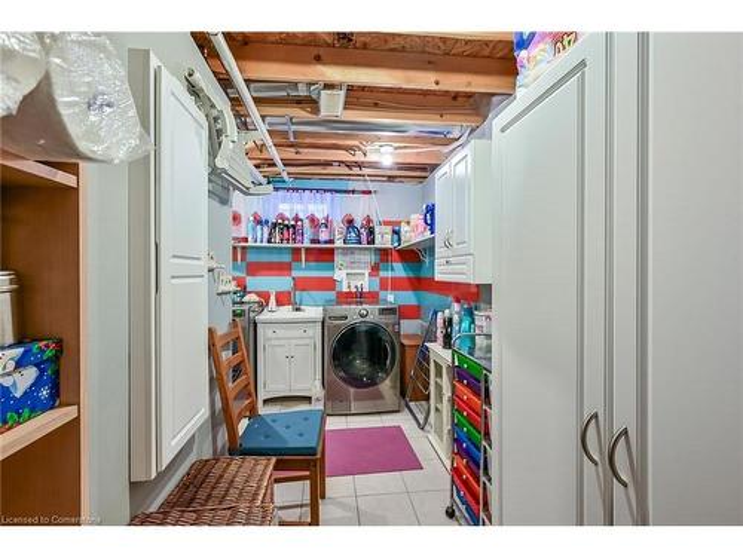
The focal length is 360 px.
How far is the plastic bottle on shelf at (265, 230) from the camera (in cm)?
414.1
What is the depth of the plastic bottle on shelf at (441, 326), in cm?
309.2
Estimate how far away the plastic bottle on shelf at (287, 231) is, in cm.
415.2
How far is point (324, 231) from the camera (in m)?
4.260
